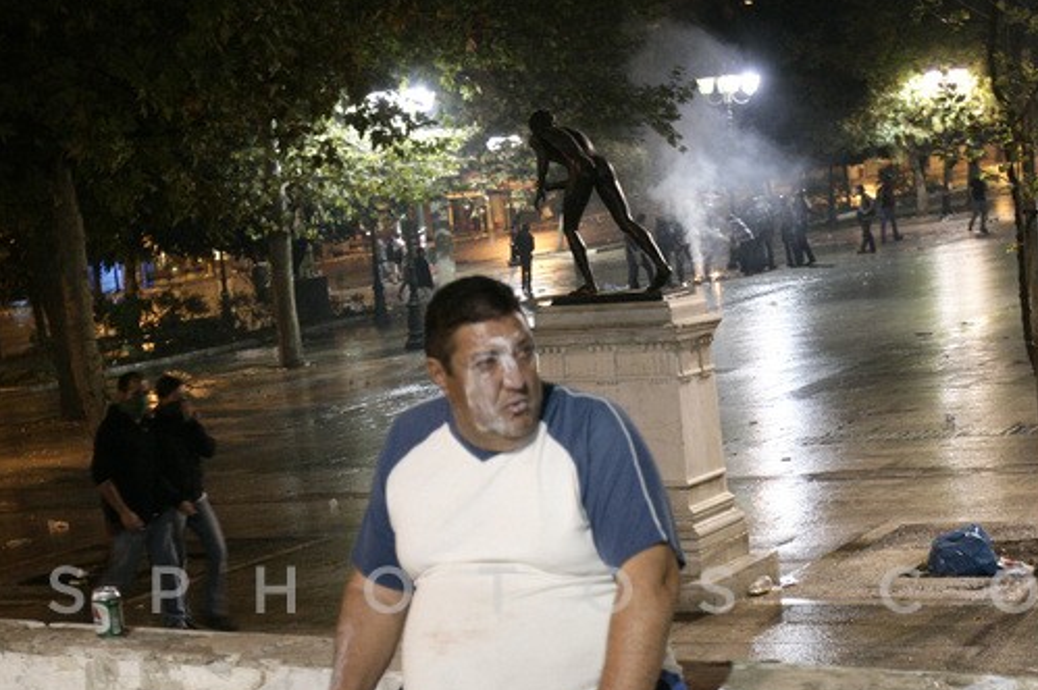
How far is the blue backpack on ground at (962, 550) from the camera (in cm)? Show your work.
Opposite edges: (926, 556), (1000, 556)
Physical size ≈ 39.0 cm
Size in pixels = 1000 - 926 = 74 px
Focal length ≈ 1910 px
Depth = focal length * physical size / size in pixels = 1910 * 39.0 / 74 = 1006.6 cm
